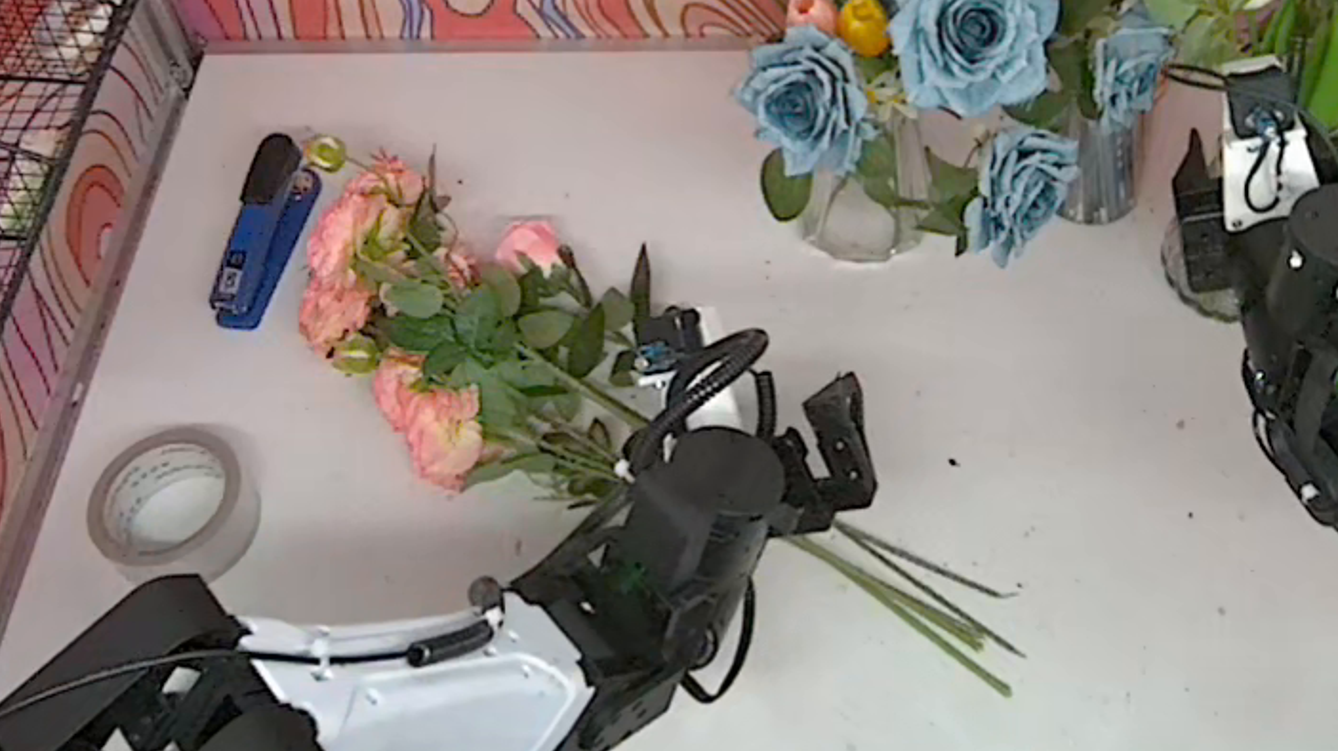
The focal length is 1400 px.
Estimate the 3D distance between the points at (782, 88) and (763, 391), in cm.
17.3
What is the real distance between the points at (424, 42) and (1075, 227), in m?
0.60
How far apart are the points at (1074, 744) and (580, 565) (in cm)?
35.5
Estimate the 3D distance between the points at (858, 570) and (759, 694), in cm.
10.2
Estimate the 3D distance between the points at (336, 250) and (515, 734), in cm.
44.4
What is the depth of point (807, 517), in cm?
78.0
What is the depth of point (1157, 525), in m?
0.94
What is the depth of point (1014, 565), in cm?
92.4
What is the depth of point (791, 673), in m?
0.89
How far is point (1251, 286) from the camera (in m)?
0.75
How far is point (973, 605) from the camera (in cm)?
90.9
